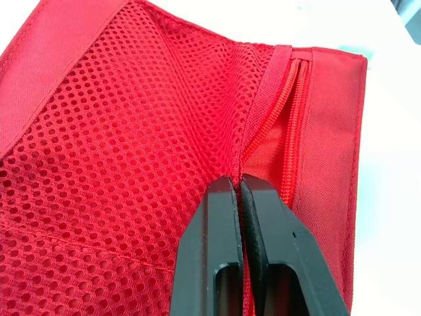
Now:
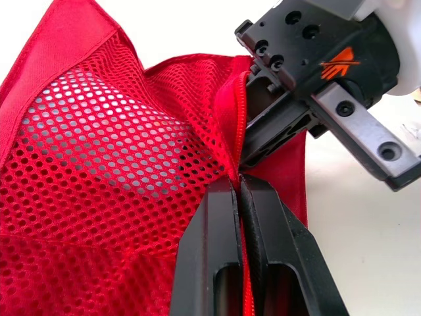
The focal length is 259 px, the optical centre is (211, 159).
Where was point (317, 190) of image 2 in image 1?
hidden
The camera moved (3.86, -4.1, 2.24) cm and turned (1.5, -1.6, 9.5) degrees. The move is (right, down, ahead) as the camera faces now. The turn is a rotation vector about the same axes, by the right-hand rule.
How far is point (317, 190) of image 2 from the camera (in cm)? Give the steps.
Same point in image 1: hidden, so can't triangulate
Depth ~ 16.7 cm
